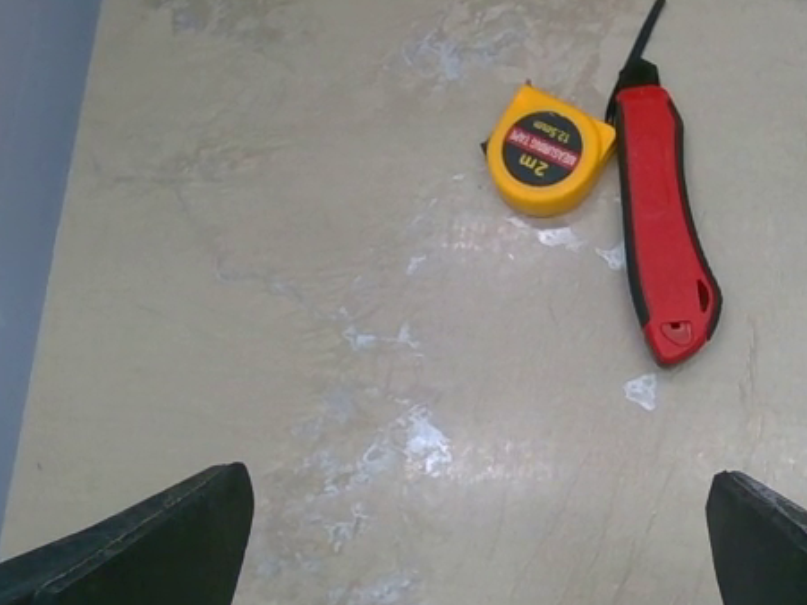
Side to side, the width of the yellow tape measure is about 5.8 cm.
